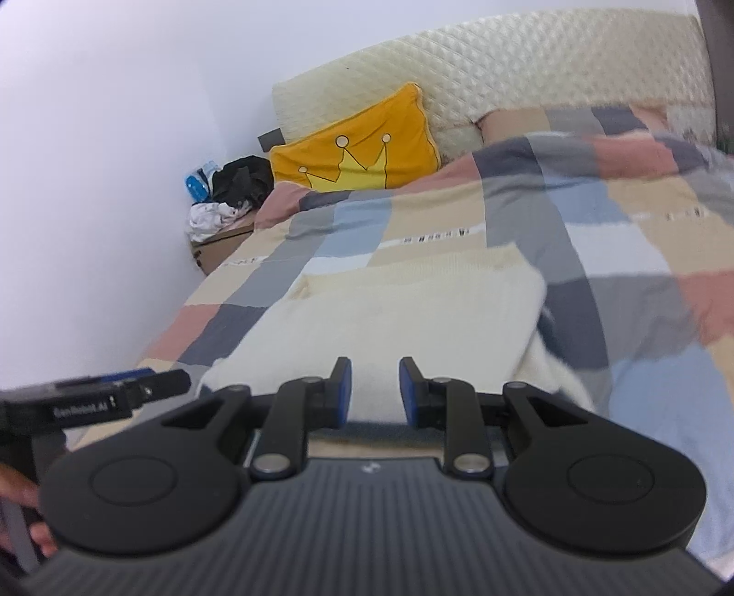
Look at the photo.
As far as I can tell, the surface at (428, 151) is 106 centimeters from the camera.
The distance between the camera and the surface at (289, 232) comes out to 102 centimeters.
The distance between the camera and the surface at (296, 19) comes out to 108 centimeters.
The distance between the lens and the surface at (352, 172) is 112 centimeters.
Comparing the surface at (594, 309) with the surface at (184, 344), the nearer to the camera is the surface at (594, 309).
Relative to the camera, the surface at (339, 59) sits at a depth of 109 centimeters.
